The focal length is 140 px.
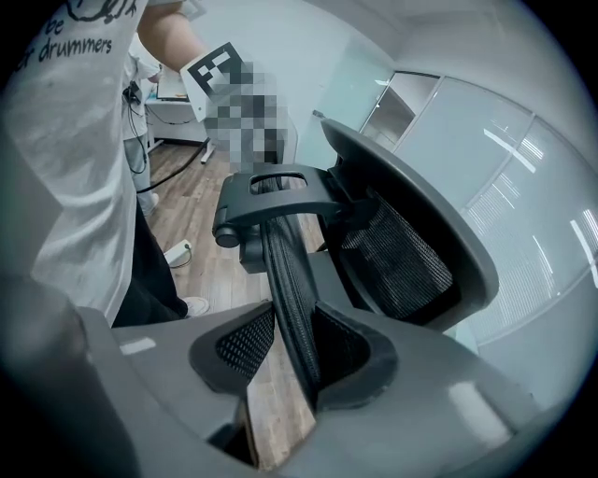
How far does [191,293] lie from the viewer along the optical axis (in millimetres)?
850

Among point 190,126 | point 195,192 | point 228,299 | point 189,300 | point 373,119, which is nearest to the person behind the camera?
point 189,300

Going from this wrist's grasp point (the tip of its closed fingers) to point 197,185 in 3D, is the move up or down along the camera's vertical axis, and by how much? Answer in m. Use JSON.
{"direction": "up", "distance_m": 0.705}

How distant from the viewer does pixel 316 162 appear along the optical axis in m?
2.744

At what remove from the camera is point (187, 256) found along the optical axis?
0.984m

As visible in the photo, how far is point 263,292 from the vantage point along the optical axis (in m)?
1.102

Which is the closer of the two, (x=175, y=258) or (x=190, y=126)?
(x=175, y=258)

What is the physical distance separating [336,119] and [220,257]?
2812 millimetres

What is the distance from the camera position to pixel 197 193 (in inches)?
56.65

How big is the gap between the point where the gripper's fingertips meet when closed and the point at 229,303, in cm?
106.5

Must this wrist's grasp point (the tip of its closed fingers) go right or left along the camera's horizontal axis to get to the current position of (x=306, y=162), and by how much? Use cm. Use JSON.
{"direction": "right", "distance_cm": 17.6}

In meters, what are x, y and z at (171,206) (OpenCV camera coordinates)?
(-1.353, -0.319, 1.193)

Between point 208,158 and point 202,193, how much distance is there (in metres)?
0.984

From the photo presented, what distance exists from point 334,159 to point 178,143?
10.201 ft

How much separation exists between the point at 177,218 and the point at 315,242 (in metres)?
1.548

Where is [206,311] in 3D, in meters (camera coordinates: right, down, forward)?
(-0.631, 0.510, 0.800)

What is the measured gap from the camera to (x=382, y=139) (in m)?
2.239

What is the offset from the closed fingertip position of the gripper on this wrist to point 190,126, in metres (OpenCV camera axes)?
(-1.893, -1.987, 1.626)

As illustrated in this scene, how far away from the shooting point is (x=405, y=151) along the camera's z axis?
1451 mm

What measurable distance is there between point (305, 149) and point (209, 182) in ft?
5.981

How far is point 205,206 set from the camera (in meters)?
1.377

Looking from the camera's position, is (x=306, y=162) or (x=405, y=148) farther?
(x=306, y=162)

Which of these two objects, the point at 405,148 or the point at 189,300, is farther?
the point at 405,148

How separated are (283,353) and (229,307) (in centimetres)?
50.8

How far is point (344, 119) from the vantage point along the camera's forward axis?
207.1 cm

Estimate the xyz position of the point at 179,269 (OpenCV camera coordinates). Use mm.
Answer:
(-934, 258, 909)

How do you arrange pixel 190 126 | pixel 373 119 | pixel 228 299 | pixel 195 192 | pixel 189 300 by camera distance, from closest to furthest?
pixel 189 300 < pixel 228 299 < pixel 195 192 < pixel 190 126 < pixel 373 119
